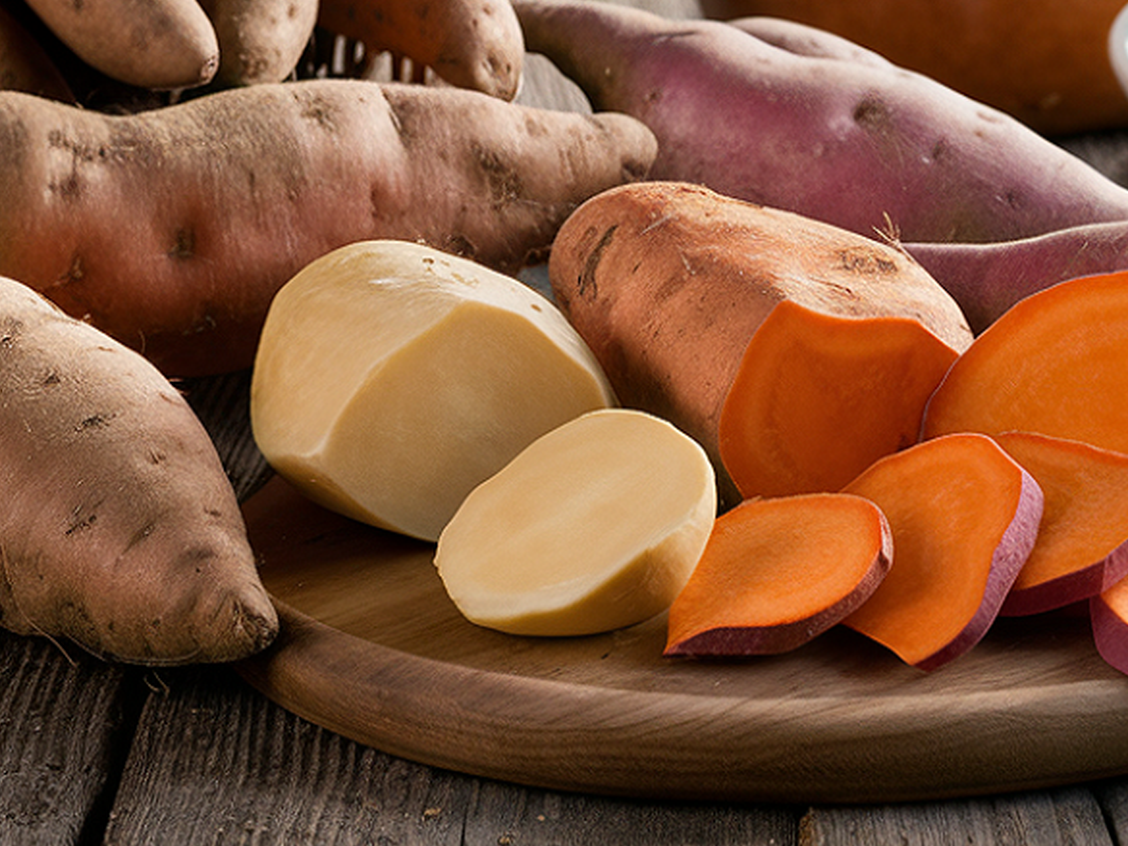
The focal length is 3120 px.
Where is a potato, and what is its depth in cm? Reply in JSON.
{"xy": [413, 380], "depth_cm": 60.2}
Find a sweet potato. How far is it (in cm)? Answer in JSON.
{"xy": [182, 197], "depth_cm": 67.2}
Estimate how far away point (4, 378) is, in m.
0.598
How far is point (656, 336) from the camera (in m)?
0.631
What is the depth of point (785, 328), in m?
0.597
